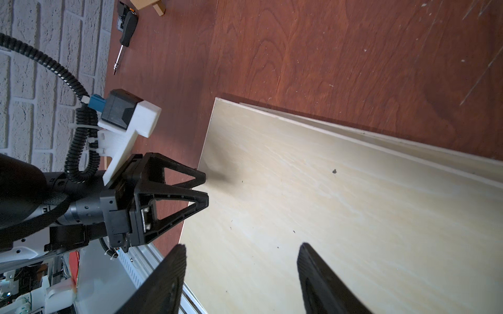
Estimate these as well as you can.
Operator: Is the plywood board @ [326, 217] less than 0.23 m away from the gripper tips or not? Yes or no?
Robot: Yes.
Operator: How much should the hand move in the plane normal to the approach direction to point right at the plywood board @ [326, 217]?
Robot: Right by 0.087 m; down by 0.051 m.
